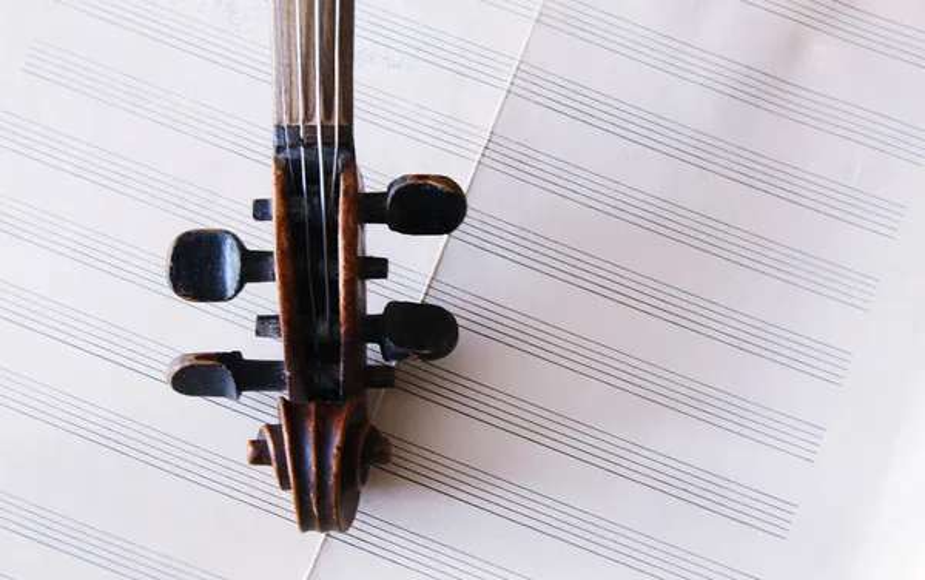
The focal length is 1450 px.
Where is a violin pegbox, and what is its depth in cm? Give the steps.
Position in the image: (310, 343)
Opposite edges: (301, 528), (341, 151)
Size in pixels = sqrt((341 - 301)^2 + (528 - 151)^2) = 379 px
Real size: about 11.1 cm
Depth = focal length * real size / size in pixels = 1450 * 11.1 / 379 = 42.5 cm
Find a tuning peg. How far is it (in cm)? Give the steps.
Position in the image: (224, 375)
Opposite edges: (168, 374), (284, 375)
Size in pixels = sqrt((284 - 168)^2 + (375 - 374)^2) = 116 px
Real size: about 3.4 cm
Depth = focal length * real size / size in pixels = 1450 * 3.4 / 116 = 42.5 cm
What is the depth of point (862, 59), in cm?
53.2
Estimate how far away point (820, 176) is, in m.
0.53
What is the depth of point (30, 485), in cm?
49.9
